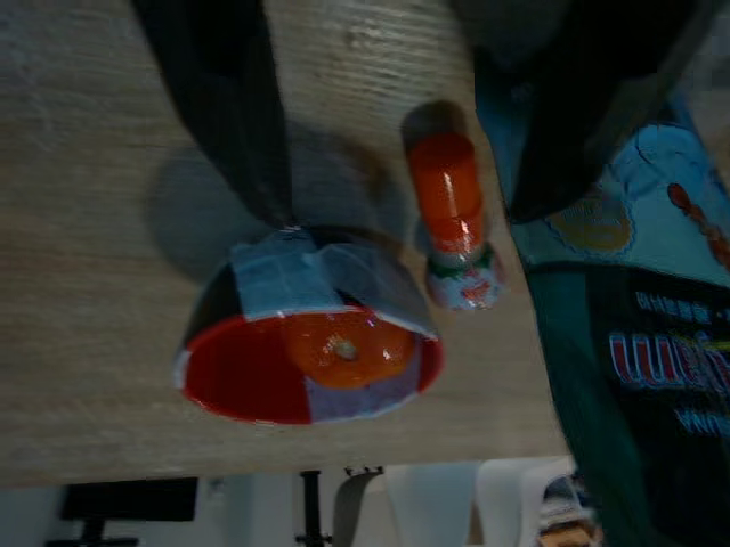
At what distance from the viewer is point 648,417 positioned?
10.3cm

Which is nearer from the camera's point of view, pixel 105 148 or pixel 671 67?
pixel 671 67

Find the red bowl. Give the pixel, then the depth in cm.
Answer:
[245, 367], 25.0 cm

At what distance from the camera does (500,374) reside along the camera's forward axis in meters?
0.410

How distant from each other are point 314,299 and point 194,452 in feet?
1.337

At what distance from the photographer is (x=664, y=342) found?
0.116 m

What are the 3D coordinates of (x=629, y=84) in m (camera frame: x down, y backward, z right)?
(-0.030, -0.069, 0.040)

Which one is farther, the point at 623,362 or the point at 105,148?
the point at 105,148

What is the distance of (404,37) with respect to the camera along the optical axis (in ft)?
0.518

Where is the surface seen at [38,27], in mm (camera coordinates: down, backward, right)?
(-81, -143, -104)

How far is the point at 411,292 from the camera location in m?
0.201

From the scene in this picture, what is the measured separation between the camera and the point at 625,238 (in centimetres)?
13.3

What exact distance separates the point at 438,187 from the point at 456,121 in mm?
29

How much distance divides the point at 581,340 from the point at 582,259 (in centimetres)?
2.5

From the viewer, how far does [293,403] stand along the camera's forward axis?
10.42 inches

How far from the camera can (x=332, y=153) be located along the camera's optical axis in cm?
19.5

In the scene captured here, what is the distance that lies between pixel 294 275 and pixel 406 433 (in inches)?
15.35

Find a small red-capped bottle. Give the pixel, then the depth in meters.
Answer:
(454,218), 0.200 meters

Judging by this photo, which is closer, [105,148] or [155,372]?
[105,148]
